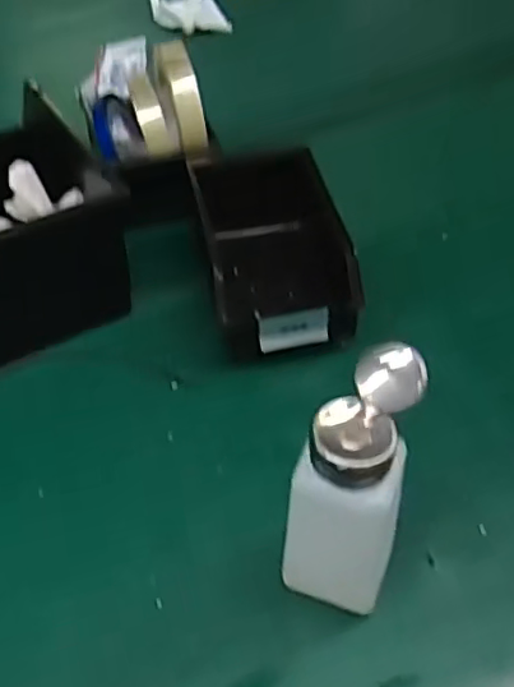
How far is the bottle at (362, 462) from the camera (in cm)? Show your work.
Edges: (393, 341), (335, 606)
True size ≈ 14.0 cm
Size in the image = √((393 - 335)² + (606 - 341)²) = 271 px
Focal length ≈ 740 px
Depth = focal length × true size / size in the image = 740 × 14.0 / 271 = 38.2 cm
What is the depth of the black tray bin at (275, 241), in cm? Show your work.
Edges: (261, 153), (301, 347)
True size ≈ 15.2 cm
Size in the image = √((301 - 261)² + (347 - 153)²) = 198 px
Depth = focal length × true size / size in the image = 740 × 15.2 / 198 = 56.8 cm
